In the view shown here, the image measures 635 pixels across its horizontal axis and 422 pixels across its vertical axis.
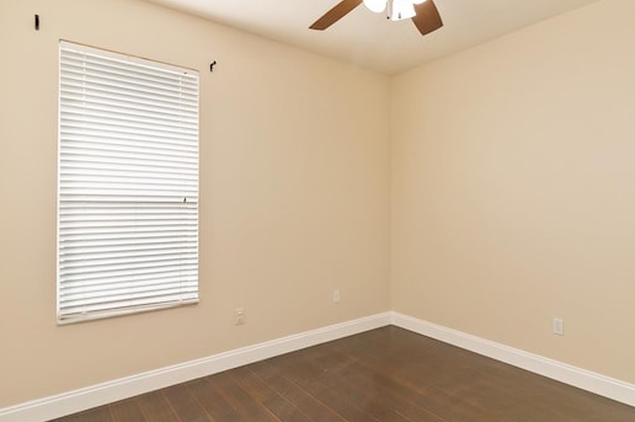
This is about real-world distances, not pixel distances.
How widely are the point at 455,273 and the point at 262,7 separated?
3.03m

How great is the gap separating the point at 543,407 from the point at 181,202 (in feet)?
10.0

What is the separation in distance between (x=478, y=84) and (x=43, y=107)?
11.8 feet

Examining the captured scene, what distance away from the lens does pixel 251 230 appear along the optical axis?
331 cm

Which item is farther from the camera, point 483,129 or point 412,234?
point 412,234

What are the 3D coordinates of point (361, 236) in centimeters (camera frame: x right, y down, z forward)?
(49, 29, 418)

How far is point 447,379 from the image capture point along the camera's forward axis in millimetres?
3027

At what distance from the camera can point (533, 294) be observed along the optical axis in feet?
10.6

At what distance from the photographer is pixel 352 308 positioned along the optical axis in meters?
4.09

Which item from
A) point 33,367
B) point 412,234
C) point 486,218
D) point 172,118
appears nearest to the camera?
point 33,367

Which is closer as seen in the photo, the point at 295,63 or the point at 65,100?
the point at 65,100

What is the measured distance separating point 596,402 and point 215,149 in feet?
11.4

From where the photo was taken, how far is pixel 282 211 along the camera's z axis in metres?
3.52

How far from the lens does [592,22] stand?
9.46 feet

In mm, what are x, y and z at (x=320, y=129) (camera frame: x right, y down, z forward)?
(27, -833, 3807)

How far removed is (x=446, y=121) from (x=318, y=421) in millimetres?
3070

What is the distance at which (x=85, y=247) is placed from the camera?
2.49 m

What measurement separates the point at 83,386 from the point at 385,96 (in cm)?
402

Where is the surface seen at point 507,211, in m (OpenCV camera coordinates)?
(1.73, 0.00, 3.41)

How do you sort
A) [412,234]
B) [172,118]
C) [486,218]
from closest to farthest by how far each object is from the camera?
[172,118]
[486,218]
[412,234]

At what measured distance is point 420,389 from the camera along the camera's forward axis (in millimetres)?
2848

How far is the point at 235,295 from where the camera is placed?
10.5 feet

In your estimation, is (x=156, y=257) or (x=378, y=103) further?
(x=378, y=103)
